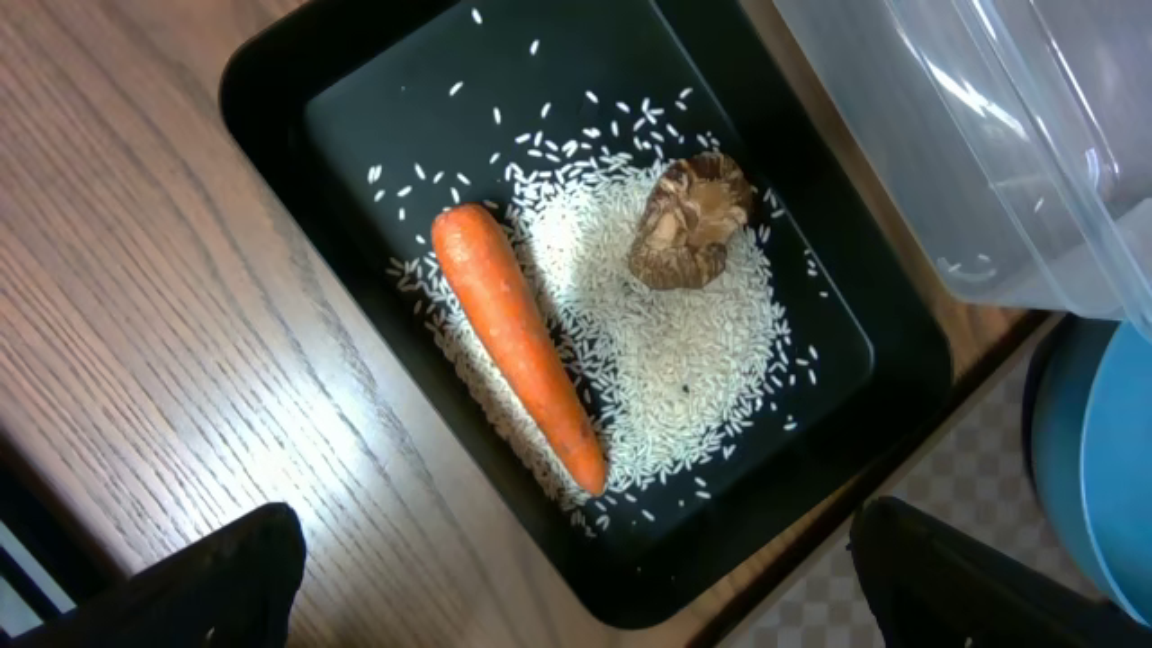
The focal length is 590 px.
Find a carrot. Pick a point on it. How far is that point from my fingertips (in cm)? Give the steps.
Where the fingertips would meet: at (574, 532), depth ~ 9.5 cm
Carrot: at (474, 251), depth ~ 22.5 cm
Ahead = object depth - fingertip depth = 22.5 - 9.5 = 13.0 cm
Right of the fingertips ~ -4.0 cm
Down from the fingertips ~ -6.2 cm
Distance = sqrt(ahead**2 + right**2 + down**2) = sqrt(13.0**2 + (-4.0)**2 + (-6.2)**2) = 14.9 cm
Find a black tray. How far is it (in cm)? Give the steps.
Location: (337, 107)
Opposite edges: (407, 367), (786, 86)
Span in the image = sqrt((786 - 407)**2 + (367 - 86)**2) = 472 px
Actual span ~ 19.3 cm
Depth = focal length * actual span / span in the image = 590 * 19.3 / 472 = 24.1 cm
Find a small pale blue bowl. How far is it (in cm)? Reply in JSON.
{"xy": [1093, 395], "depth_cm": 24.9}
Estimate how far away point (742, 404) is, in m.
0.272
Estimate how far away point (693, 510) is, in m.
0.274
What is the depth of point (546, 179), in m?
0.255
